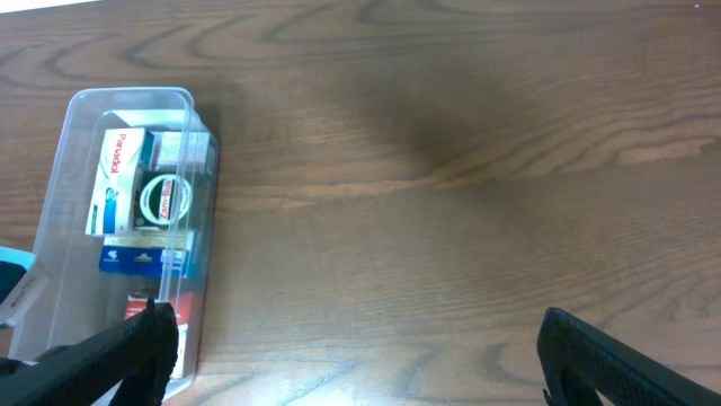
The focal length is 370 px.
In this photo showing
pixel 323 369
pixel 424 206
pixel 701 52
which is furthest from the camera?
pixel 701 52

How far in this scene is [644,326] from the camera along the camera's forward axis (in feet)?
1.268

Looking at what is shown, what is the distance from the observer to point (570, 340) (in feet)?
0.269

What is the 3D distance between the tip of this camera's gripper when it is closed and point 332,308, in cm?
32.4

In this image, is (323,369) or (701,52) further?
(701,52)

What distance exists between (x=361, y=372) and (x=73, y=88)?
52.8 cm

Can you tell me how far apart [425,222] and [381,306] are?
0.107 metres

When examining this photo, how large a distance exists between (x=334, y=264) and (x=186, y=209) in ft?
0.561

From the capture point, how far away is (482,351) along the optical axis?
0.388m

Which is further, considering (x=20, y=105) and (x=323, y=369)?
(x=20, y=105)

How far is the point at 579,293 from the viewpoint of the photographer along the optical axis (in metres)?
0.398

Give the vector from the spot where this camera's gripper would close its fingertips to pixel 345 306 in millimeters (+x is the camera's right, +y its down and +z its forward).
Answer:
(-13, 81, 311)

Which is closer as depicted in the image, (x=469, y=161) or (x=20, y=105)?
(x=469, y=161)

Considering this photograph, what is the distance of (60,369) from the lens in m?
0.061

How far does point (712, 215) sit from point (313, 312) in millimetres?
465

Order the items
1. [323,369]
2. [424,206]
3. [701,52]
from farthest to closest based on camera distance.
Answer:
[701,52]
[424,206]
[323,369]

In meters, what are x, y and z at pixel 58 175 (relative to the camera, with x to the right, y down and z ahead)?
(-0.290, -0.025, 0.351)

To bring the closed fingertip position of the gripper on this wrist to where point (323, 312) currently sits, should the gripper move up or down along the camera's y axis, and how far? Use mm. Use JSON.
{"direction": "down", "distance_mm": 89}

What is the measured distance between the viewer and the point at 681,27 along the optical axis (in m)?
0.478

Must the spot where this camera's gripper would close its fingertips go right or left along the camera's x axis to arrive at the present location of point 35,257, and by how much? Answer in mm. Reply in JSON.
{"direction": "left", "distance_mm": 205}

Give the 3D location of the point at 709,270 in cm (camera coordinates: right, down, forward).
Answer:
(38.6, 7.5, 39.8)

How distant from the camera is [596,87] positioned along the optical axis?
461mm

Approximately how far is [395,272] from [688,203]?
0.348 meters

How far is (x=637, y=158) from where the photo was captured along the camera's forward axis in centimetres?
43.5

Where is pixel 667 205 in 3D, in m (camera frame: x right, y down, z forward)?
(0.359, 0.005, 0.418)

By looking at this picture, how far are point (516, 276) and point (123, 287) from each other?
0.449 m

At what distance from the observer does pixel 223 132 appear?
0.468 meters
